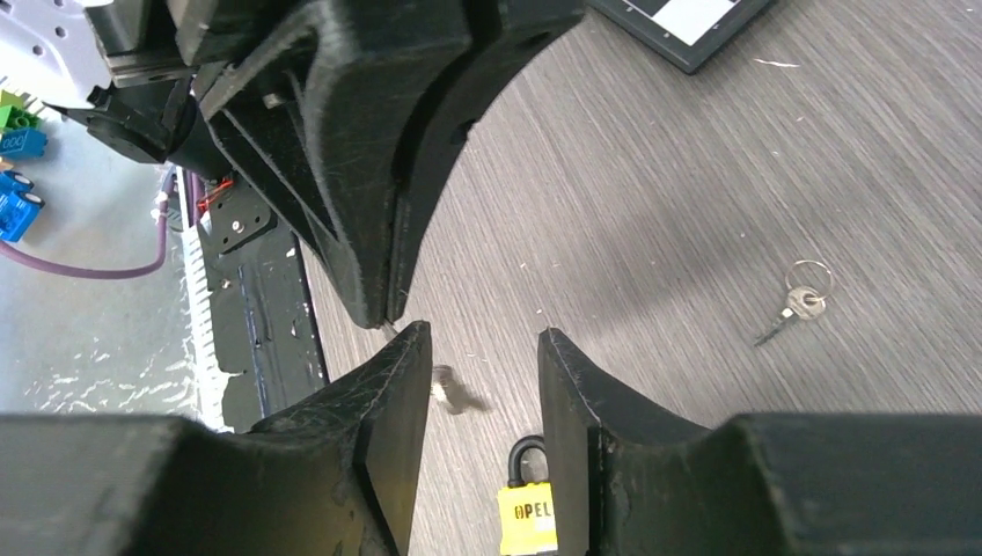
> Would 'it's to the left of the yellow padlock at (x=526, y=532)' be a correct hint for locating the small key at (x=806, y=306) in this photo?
no
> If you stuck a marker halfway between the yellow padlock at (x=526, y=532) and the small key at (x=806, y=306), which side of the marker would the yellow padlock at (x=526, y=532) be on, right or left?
left
